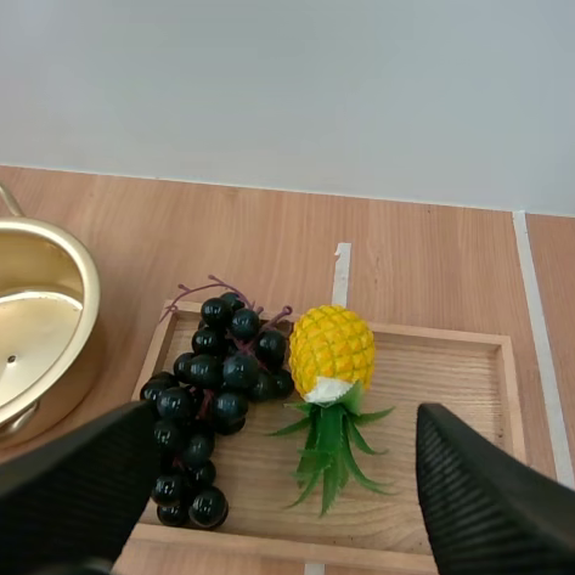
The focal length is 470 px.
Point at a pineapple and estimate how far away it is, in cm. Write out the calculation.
Position in the image: (332, 360)
Endpoints: (327, 510), (339, 306)
Size in the image = sqrt((339 - 327)^2 + (510 - 306)^2) = 204 px
Actual size ≈ 12.8 cm
Distance = focal length * actual size / size in the image = 470 * 12.8 / 204 = 29.5 cm
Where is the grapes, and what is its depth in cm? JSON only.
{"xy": [204, 383], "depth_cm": 28.8}
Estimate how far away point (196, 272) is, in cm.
40.1
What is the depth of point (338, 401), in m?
0.278
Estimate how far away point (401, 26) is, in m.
0.317
